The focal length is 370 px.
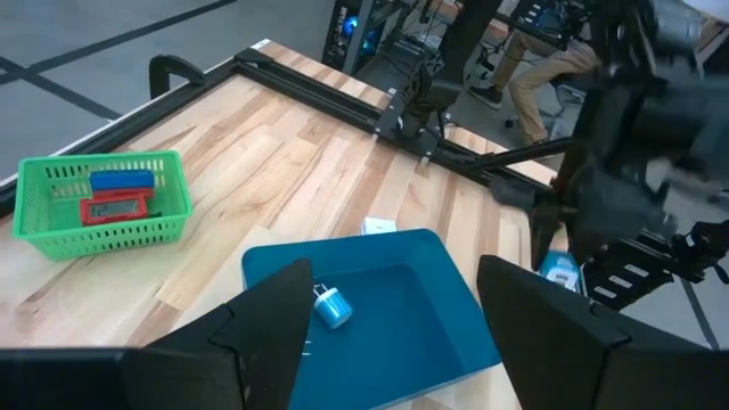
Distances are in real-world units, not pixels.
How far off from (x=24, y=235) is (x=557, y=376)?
0.44m

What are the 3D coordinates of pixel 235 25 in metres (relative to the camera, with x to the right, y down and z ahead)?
(-1.028, -1.428, 2.858)

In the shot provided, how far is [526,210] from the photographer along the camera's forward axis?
15.26 inches

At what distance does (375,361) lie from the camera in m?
0.42

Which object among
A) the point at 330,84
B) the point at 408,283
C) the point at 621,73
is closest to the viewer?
the point at 621,73

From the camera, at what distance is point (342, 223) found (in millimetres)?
554

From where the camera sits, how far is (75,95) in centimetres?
182.5

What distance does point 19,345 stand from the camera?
12.95 inches

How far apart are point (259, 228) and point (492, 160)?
455 mm

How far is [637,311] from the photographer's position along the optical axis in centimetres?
199.3

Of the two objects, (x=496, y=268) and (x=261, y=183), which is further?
(x=261, y=183)

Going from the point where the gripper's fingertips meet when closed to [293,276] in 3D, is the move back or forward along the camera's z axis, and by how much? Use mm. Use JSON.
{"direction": "back", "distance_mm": 20}

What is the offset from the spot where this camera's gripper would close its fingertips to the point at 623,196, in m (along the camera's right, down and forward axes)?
(0.215, -0.030, 0.211)

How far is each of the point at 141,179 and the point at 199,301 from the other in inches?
6.44

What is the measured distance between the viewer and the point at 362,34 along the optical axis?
7.248ft

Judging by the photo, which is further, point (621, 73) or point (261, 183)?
point (261, 183)

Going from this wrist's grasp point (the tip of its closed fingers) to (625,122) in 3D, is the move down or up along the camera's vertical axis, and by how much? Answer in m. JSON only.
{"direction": "up", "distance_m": 0.093}

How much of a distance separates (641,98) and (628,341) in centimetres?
32.8

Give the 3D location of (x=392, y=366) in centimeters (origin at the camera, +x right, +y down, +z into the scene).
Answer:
(2.9, 18.1, 42.3)

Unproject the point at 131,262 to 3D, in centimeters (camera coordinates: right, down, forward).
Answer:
(-26.5, 6.1, 41.2)

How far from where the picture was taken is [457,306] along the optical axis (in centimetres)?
45.9

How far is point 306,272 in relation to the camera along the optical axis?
0.314ft

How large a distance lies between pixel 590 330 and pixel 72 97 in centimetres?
237.7

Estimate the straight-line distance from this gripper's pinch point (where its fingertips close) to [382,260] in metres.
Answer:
0.40

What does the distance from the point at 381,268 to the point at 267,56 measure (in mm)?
547

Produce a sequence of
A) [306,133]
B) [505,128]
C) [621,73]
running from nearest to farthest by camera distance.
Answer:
1. [621,73]
2. [306,133]
3. [505,128]

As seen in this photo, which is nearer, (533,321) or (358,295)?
(533,321)
